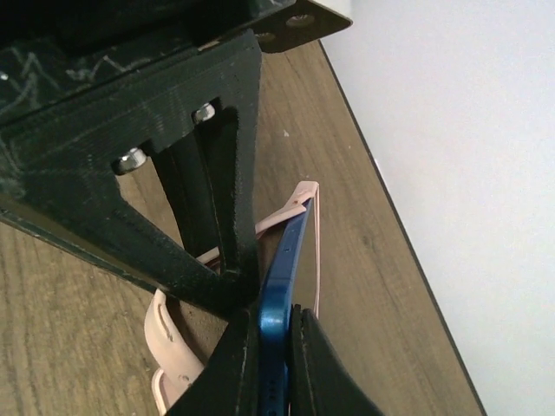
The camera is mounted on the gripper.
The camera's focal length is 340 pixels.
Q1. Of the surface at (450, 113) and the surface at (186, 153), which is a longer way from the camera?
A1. The surface at (450, 113)

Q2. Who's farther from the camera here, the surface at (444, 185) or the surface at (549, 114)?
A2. The surface at (444, 185)

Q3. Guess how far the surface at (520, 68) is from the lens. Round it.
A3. 0.41 m

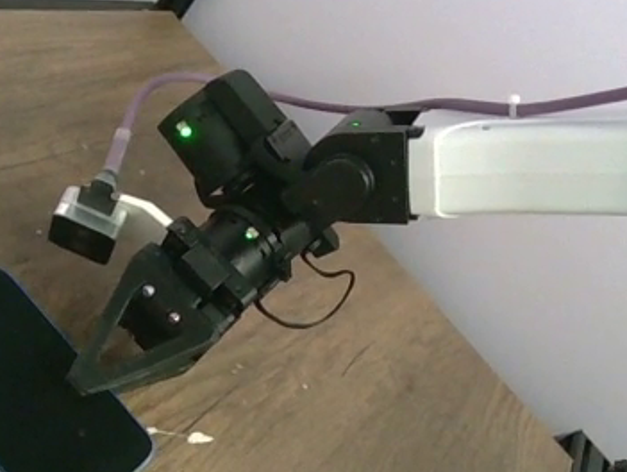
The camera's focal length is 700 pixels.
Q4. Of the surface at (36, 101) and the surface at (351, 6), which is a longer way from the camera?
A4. The surface at (351, 6)

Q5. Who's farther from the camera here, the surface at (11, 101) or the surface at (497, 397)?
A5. The surface at (497, 397)

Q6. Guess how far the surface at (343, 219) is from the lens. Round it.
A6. 0.42 m

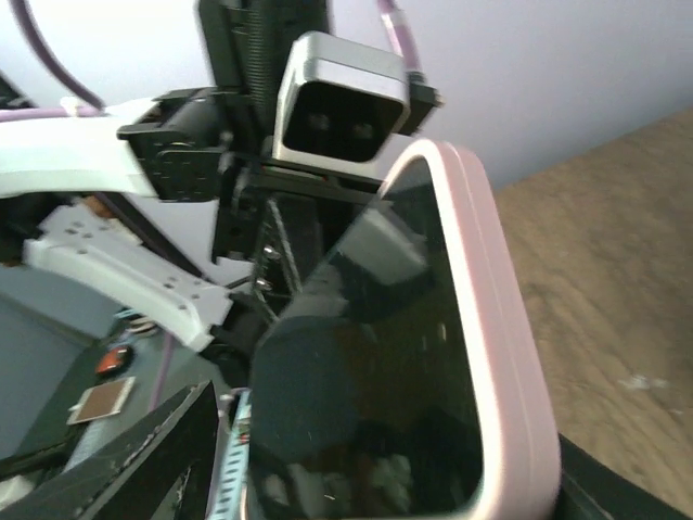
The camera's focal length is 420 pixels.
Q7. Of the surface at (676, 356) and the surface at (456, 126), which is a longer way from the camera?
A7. The surface at (456, 126)

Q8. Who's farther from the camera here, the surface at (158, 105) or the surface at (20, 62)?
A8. The surface at (20, 62)

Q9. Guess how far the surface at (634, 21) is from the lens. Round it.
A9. 0.54 m

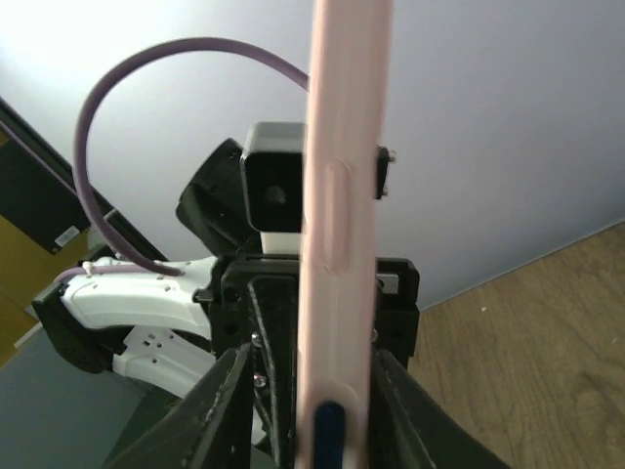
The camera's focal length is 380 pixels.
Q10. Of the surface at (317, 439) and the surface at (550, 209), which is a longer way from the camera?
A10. The surface at (550, 209)

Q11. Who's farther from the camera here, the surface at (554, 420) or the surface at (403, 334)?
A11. The surface at (554, 420)

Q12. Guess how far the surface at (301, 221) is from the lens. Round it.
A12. 0.17 m

